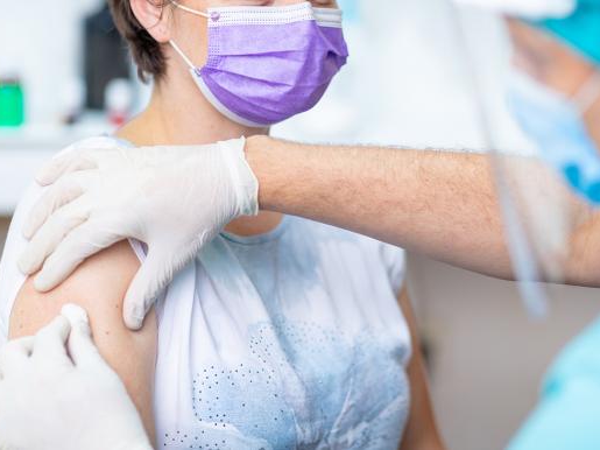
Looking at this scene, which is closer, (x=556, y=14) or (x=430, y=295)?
(x=556, y=14)

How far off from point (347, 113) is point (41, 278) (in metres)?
1.51

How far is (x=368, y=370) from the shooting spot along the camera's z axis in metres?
1.63

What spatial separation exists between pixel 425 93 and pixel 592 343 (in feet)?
6.85

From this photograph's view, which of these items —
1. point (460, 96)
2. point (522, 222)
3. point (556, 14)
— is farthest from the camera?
point (460, 96)

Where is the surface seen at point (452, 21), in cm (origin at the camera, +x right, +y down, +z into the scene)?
(14, -18, 100)

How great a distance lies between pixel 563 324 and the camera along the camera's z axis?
3231 millimetres

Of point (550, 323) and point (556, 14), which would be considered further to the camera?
point (550, 323)

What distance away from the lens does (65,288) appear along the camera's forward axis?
1420 mm

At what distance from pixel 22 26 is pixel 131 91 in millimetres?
390

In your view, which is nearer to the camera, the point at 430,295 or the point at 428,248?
the point at 428,248

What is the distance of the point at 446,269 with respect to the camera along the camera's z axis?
3178 mm

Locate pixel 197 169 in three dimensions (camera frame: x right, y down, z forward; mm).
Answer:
(-131, -71, 1434)

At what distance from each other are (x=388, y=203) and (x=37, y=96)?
5.92 feet

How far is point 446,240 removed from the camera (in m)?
1.57

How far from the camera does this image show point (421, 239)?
156cm

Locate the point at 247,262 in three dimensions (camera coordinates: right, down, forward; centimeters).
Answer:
(-8, 5, 162)

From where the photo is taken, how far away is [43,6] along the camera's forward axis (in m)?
3.09

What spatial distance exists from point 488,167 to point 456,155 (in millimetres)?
51

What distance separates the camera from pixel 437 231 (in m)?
1.56

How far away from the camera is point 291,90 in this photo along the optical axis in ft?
5.12

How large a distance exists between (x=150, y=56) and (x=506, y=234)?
577 millimetres

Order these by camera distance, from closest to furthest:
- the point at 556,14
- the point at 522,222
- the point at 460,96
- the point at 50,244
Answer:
1. the point at 556,14
2. the point at 522,222
3. the point at 50,244
4. the point at 460,96
